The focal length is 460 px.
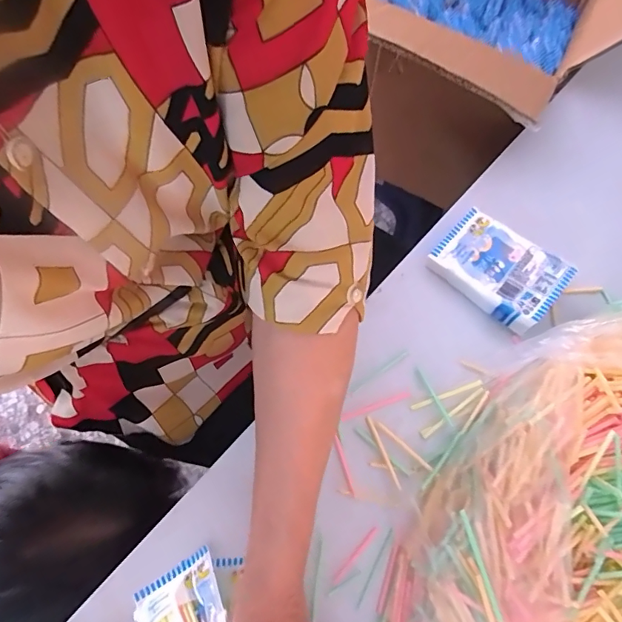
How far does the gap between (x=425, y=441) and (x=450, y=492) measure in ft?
0.156

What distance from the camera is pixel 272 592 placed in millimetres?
244

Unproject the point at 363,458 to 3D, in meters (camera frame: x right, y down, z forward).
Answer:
(0.042, 0.118, 0.354)

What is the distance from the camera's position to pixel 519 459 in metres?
0.312

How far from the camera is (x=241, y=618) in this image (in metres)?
0.243

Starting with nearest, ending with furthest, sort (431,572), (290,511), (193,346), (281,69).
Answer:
(281,69), (290,511), (431,572), (193,346)

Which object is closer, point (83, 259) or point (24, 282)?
point (24, 282)

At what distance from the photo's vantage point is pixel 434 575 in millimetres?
288

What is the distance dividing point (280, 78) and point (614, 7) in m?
0.514

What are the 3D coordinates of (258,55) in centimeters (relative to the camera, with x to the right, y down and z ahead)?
(-2.3, -10.7, 19.9)

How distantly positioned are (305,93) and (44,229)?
141mm

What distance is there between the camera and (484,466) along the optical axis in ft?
1.066

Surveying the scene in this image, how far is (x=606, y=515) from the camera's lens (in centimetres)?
30.5

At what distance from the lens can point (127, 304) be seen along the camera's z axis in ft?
0.898

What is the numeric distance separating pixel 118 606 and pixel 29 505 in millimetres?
114

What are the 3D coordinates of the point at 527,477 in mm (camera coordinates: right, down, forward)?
(146, 114, 303)

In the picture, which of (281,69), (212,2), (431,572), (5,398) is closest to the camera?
(212,2)

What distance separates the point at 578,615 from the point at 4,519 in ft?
1.371

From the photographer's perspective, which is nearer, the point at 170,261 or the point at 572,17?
the point at 170,261

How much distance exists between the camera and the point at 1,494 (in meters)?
0.362

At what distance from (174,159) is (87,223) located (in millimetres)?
55

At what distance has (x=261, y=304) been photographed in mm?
277

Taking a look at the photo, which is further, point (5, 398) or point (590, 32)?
point (5, 398)
